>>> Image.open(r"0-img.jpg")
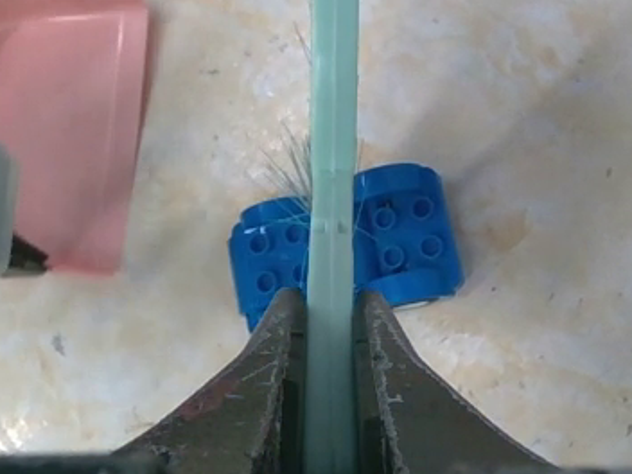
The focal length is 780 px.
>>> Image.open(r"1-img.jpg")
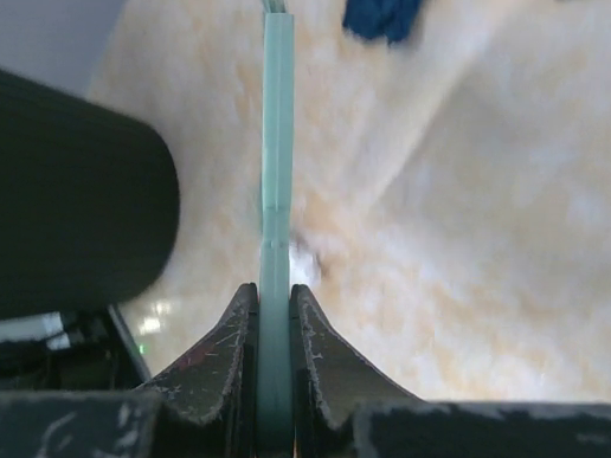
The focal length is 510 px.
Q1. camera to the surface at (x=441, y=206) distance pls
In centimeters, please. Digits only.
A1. 29.7

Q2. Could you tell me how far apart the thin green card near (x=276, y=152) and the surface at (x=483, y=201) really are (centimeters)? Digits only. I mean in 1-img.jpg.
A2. 16.1

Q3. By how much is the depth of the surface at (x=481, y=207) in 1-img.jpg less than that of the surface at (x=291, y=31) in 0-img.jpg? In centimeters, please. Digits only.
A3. 8.6

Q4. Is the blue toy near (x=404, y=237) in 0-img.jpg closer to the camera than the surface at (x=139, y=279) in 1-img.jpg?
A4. yes

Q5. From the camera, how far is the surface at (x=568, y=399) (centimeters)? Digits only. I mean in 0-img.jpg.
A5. 29.9

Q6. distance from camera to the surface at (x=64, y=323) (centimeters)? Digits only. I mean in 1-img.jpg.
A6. 54.8

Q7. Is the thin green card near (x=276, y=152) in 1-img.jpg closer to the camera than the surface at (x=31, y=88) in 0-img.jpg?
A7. yes

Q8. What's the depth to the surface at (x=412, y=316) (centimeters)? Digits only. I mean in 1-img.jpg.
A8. 30.8

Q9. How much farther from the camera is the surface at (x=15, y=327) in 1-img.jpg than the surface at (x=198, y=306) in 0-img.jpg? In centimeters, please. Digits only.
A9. 23.2

